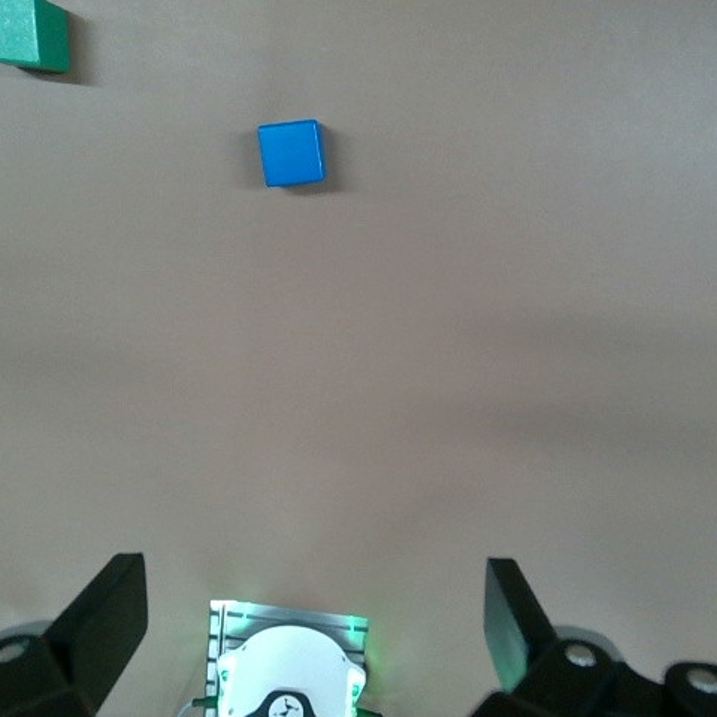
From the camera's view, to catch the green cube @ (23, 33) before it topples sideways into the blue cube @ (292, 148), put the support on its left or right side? Right.
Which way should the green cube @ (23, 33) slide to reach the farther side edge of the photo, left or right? Right.
